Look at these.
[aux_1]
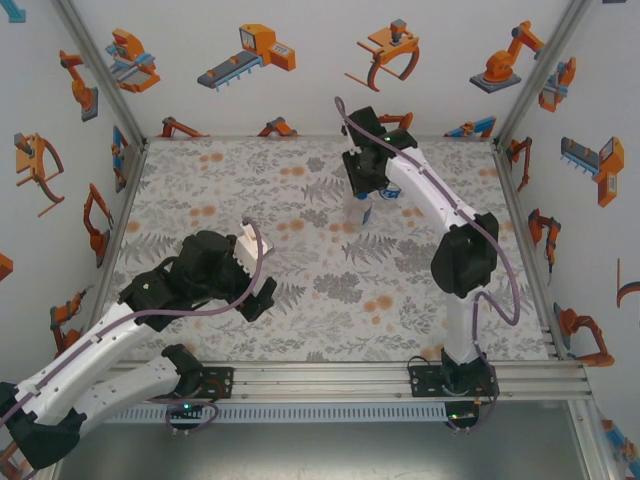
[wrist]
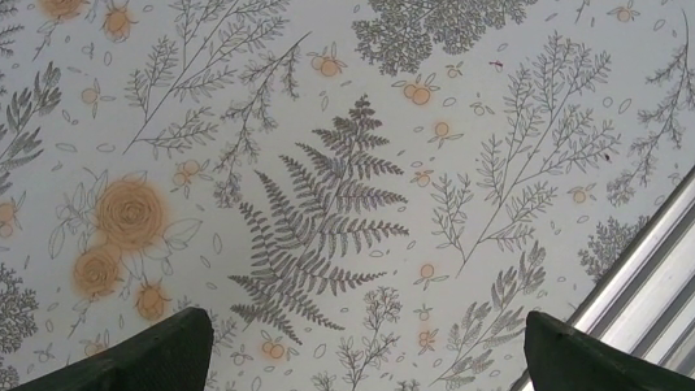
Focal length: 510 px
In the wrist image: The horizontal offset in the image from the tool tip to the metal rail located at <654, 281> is 18.4 cm right.
